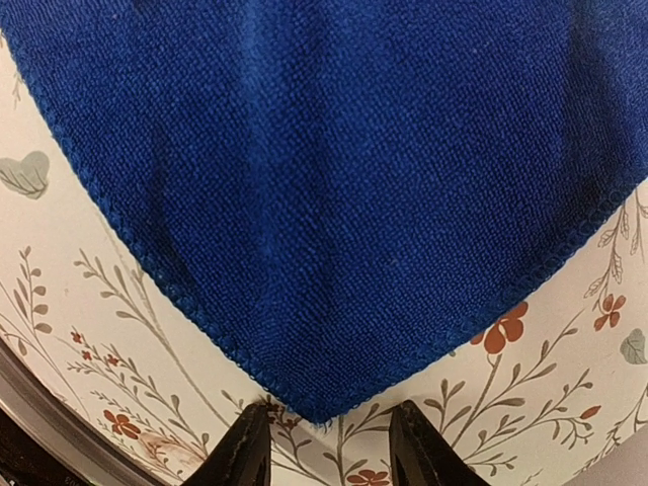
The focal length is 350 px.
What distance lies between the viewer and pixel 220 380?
3.49 inches

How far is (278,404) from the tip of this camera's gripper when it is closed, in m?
0.02

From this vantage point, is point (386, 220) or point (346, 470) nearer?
point (386, 220)

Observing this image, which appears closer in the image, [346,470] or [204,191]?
[204,191]

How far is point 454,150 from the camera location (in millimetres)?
67

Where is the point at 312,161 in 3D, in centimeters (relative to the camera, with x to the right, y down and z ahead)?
(-0.3, -1.6, 6.7)

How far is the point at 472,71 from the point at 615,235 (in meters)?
0.07

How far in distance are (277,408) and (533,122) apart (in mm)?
100

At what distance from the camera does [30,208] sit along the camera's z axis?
0.07 metres

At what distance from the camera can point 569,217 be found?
71 millimetres

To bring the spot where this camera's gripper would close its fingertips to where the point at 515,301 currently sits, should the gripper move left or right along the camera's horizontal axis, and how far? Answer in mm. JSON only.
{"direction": "right", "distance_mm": 47}

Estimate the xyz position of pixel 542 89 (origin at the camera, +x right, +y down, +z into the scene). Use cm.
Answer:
(4.8, -3.4, 6.2)

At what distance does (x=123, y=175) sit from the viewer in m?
0.07

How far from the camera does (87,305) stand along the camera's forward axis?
8.0 cm

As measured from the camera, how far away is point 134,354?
8.6 cm

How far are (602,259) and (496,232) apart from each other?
0.04m

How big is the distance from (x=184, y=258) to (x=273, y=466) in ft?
0.27

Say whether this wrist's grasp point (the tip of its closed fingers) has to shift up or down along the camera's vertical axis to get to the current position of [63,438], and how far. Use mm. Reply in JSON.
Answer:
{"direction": "down", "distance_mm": 36}

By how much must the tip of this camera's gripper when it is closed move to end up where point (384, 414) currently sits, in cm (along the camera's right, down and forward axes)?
(1.6, 0.0, 0.1)

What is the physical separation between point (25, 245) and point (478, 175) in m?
0.12

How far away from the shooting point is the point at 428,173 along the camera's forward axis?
0.07 metres

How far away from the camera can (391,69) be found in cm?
6.2

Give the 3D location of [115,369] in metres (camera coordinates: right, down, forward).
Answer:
(-0.065, 0.039, 0.088)

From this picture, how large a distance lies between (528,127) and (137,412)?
0.14 m
